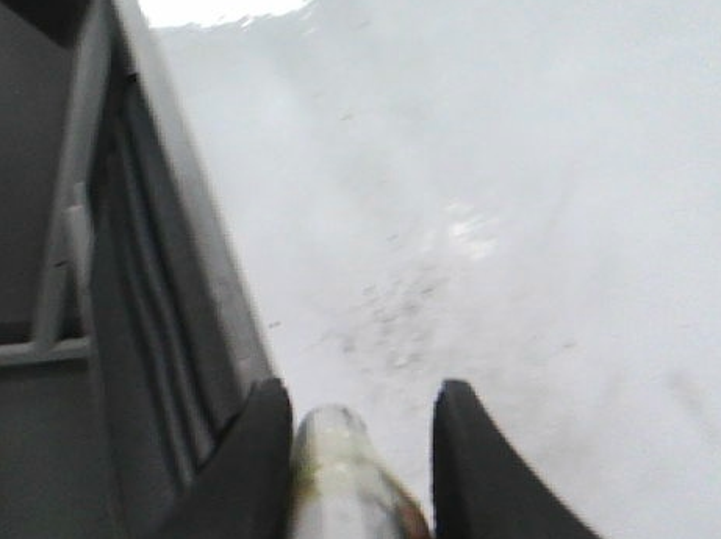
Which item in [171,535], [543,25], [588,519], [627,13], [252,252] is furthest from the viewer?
[252,252]

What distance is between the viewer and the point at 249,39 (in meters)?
0.499

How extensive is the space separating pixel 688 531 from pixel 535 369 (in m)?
0.078

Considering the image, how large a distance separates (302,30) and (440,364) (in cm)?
24.8

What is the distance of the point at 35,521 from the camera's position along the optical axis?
1.171 m

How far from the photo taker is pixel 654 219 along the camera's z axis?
30.8cm

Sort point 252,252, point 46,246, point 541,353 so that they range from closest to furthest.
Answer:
point 541,353 < point 252,252 < point 46,246

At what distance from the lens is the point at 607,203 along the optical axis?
32.2cm

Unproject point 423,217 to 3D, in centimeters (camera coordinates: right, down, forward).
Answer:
(3.0, -2.5, 36.9)

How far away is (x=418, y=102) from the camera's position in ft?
1.312

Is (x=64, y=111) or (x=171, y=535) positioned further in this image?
(x=64, y=111)

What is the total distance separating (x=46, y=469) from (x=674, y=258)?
115.9cm

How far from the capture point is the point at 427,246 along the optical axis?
1.185 feet

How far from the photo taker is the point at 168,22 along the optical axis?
55.9 cm

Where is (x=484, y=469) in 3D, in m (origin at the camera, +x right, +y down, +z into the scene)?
(0.014, 0.022, 0.087)

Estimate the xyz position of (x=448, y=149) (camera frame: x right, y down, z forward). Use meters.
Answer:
(0.043, -0.060, 0.377)

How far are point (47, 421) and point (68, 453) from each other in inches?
2.85

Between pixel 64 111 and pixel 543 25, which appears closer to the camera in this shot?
pixel 543 25

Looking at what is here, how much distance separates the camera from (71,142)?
2.943 feet

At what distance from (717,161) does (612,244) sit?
0.168 ft

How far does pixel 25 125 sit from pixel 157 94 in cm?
58.8

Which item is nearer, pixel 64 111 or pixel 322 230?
pixel 322 230

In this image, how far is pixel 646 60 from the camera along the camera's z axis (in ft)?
1.107
